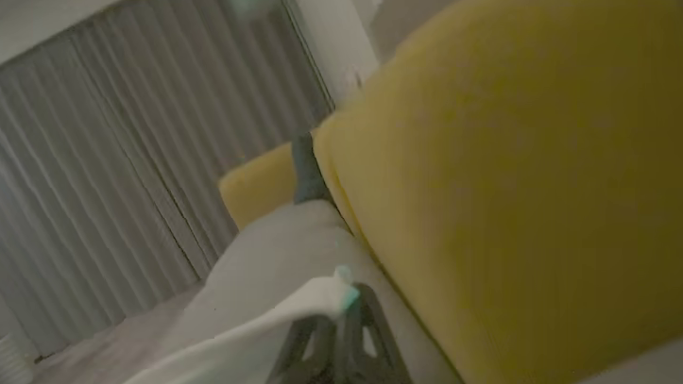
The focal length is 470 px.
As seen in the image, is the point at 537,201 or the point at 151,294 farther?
the point at 151,294

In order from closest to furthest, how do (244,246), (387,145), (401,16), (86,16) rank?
1. (387,145)
2. (401,16)
3. (244,246)
4. (86,16)

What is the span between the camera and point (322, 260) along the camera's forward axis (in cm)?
105.5

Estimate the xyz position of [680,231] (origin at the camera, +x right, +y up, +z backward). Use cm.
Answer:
(30.8, -3.6, -42.0)

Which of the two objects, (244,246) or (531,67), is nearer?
(531,67)

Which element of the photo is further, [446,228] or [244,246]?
[244,246]

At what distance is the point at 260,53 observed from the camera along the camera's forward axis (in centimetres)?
356.3

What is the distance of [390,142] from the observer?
457 millimetres

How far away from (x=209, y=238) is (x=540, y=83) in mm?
3450

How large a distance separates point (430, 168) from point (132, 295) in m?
3.699

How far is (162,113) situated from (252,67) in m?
0.739

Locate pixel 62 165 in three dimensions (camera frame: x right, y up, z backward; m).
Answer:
(-2.061, 0.193, -3.470)

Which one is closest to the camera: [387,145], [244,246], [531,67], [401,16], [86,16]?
[531,67]

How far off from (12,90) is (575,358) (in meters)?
4.041

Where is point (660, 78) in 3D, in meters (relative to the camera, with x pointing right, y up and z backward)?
(0.272, 0.096, -0.413)

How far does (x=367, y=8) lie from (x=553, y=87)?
1399mm

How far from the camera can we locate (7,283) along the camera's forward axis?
3506mm

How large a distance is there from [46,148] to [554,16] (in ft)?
12.593

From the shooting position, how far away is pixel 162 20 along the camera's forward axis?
11.424 ft

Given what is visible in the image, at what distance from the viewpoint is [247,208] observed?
2.755 meters

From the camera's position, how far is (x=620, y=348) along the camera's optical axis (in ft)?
1.372

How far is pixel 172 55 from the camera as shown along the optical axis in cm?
350.4

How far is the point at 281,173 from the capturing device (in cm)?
265.0
